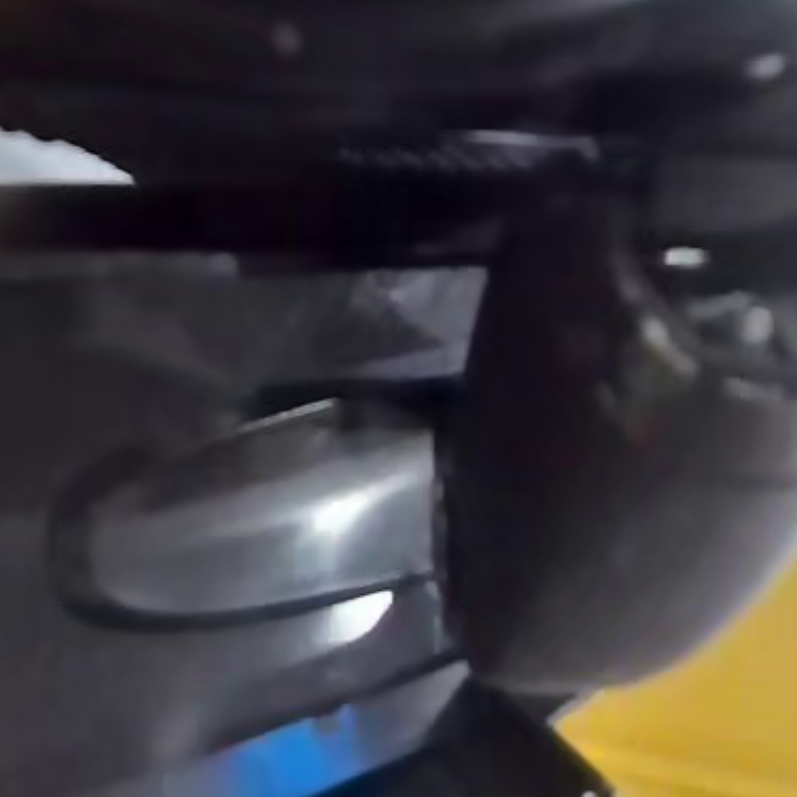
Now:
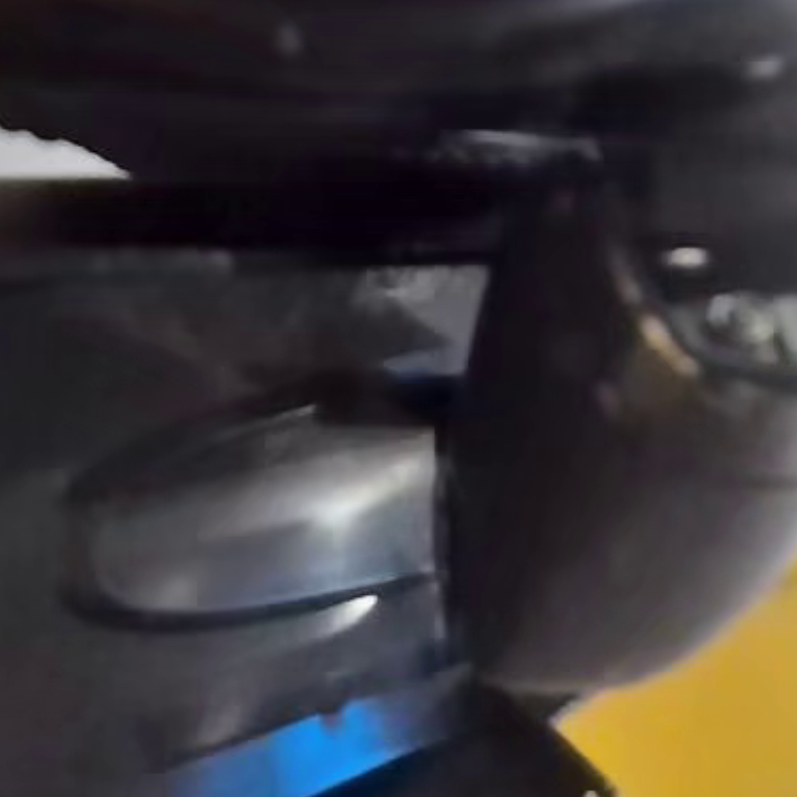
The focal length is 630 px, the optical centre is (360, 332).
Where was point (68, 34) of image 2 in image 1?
on the gripper
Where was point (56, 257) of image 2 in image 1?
on the gripper
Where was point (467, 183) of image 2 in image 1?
on the gripper
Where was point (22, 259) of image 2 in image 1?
on the gripper
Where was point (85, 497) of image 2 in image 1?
on the gripper
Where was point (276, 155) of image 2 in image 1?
on the gripper
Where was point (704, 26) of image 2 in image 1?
on the gripper
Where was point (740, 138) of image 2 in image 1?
on the gripper
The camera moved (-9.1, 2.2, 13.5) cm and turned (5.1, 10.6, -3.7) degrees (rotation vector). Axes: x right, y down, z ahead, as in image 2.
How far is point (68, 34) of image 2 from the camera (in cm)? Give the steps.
Same point in image 1: it moves with the camera, so can't triangulate
Estimated depth ≈ 5.1 cm
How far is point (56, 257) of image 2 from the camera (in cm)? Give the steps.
Same point in image 1: it moves with the camera, so can't triangulate
Estimated depth ≈ 6.3 cm
